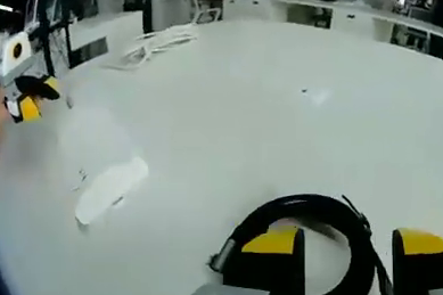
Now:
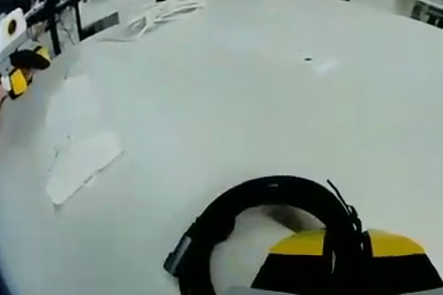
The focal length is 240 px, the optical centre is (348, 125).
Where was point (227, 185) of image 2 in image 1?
[257, 201]
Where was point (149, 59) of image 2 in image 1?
[153, 89]
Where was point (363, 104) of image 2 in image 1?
[358, 127]
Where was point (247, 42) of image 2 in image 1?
[246, 73]
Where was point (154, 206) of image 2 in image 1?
[185, 223]
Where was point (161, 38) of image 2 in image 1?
[160, 67]
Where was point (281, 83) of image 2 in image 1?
[285, 112]
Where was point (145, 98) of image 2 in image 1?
[157, 126]
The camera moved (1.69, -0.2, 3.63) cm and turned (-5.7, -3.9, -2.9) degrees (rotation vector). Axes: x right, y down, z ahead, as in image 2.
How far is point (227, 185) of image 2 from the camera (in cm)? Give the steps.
Match in image 1: (257, 201)
Lens distortion: too large to triangulate
Estimated depth ≈ 14.8 cm
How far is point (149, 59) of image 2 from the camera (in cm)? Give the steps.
Match in image 1: (153, 89)
Lens distortion: too large to triangulate
Estimated depth ≈ 26.6 cm
